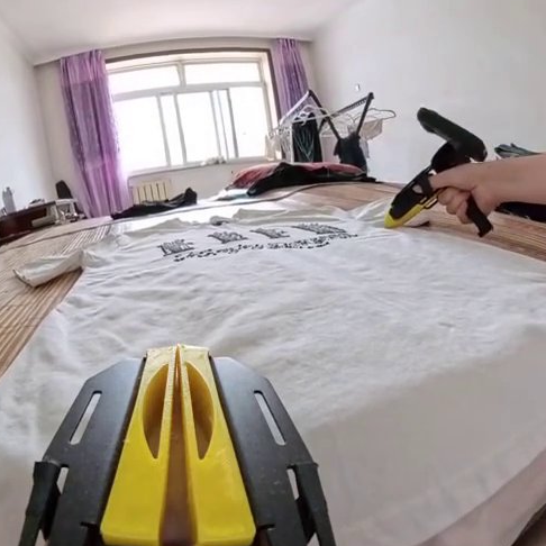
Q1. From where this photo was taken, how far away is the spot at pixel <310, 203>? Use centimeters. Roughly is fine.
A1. About 154 cm.

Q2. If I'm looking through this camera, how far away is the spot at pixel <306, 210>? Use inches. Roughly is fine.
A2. Somewhere near 51 in.

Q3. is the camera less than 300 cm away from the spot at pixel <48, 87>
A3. No.

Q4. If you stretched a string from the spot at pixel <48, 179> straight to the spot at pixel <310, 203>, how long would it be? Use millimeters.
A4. About 5267 mm, straight-line.

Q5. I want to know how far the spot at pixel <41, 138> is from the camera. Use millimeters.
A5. It's 4450 mm away.

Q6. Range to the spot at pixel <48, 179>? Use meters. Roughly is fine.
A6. It's 4.66 m away.

